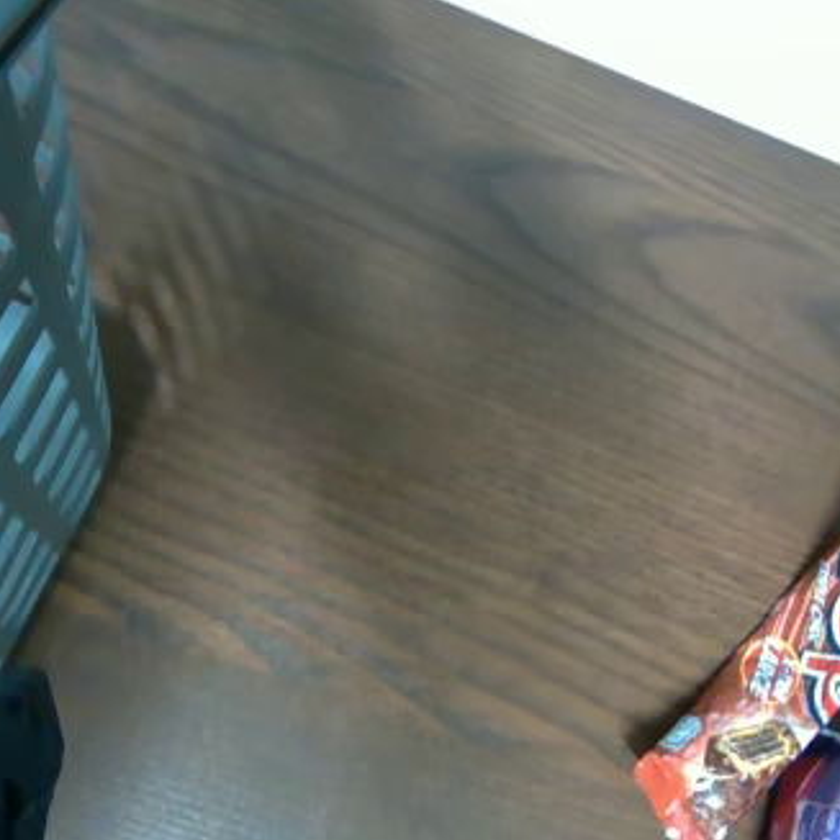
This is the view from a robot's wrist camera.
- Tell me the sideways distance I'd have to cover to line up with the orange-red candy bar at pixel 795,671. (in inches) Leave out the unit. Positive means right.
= 5.6
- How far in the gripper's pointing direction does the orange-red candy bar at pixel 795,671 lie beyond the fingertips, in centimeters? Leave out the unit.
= 19.5
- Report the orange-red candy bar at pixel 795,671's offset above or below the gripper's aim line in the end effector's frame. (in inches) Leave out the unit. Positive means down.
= 6.9
